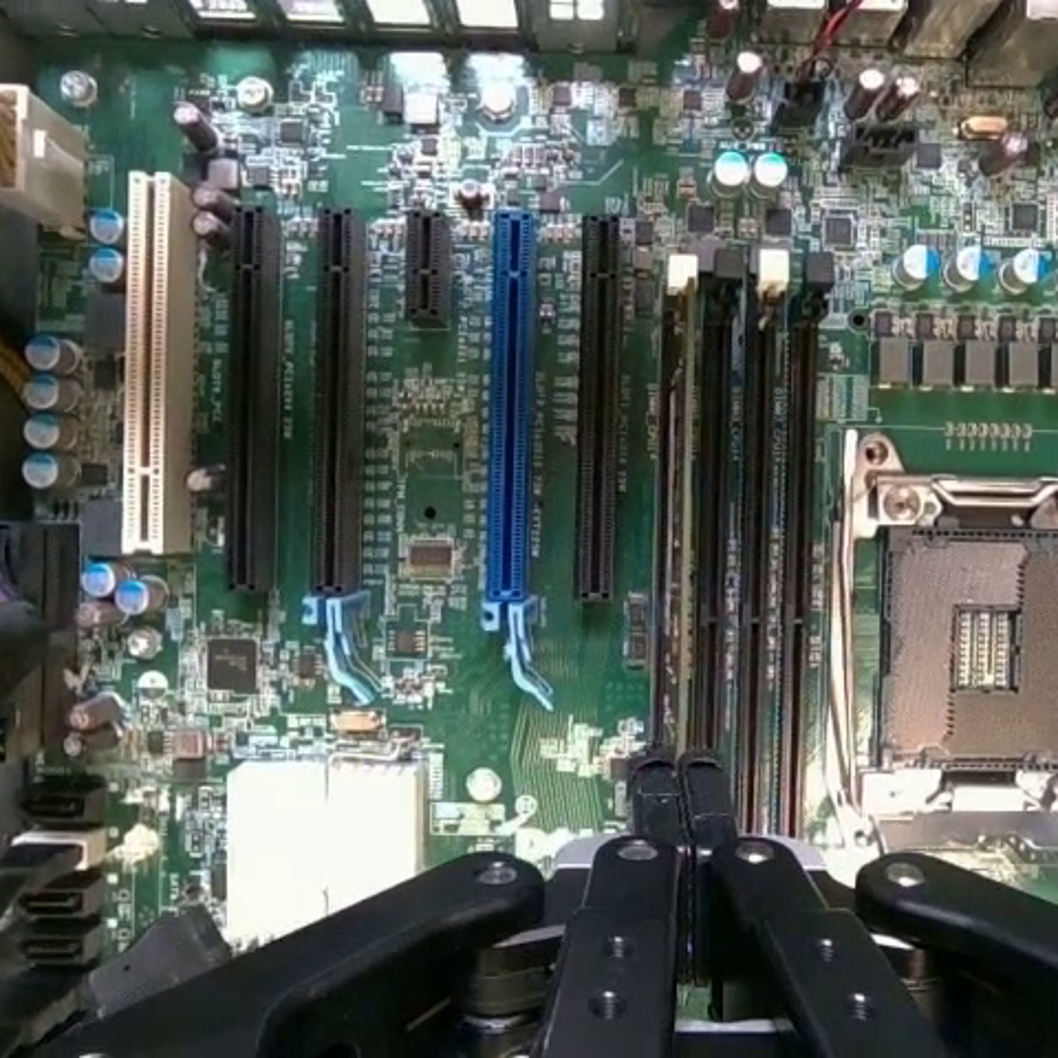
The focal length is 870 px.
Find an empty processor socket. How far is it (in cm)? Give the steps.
Location: (995, 642)
Edge pixels: (985, 769), (990, 533)
Span in the image = sqrt((990 - 985)**2 + (769 - 533)**2) = 236 px
True span ~ 5.7 cm
Depth = focal length * true span / span in the image = 870 * 5.7 / 236 = 21.0 cm
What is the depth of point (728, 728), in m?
0.208
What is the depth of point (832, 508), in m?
0.210
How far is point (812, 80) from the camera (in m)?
0.191
